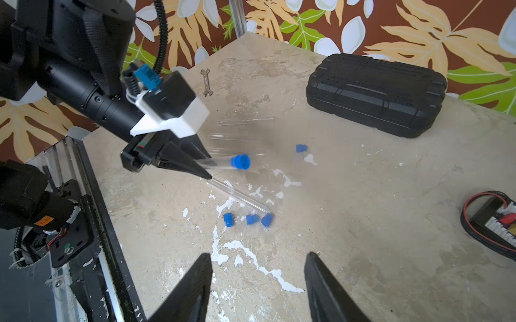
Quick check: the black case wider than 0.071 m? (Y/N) Y.
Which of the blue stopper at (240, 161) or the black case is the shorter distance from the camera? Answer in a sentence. It's the blue stopper.
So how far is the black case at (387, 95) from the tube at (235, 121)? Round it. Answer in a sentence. The distance is about 0.34 m.
